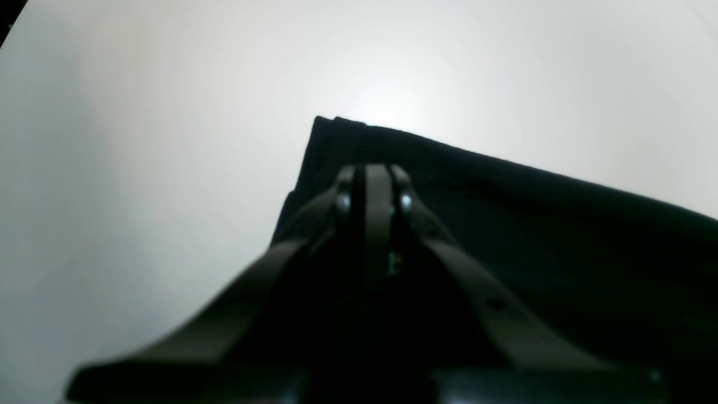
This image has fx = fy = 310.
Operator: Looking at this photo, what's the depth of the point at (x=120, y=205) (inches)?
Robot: It's 6.1 in away.
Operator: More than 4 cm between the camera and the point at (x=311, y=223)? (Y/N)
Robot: Y
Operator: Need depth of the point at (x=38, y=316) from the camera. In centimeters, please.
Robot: The depth is 14.2 cm.
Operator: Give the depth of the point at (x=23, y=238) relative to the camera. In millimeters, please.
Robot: Around 149 mm.
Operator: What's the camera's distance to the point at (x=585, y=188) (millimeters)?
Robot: The point at (x=585, y=188) sits about 149 mm away.
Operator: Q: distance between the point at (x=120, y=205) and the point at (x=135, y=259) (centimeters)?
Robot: My estimate is 3.0 cm.
